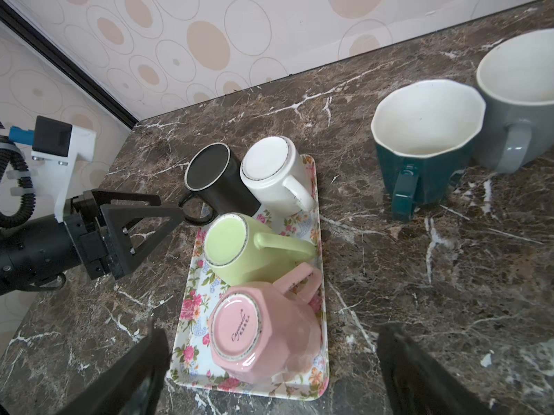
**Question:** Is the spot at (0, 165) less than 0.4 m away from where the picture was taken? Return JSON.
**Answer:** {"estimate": true}

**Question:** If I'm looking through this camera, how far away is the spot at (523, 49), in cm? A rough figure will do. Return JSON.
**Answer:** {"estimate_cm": 21}

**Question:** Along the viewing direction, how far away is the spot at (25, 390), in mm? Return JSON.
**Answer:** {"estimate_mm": 427}

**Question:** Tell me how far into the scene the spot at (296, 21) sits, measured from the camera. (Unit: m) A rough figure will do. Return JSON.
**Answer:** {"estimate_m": 0.46}

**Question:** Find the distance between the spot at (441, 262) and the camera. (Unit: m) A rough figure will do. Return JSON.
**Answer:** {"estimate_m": 0.25}

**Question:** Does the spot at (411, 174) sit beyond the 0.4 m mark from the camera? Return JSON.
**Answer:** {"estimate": false}

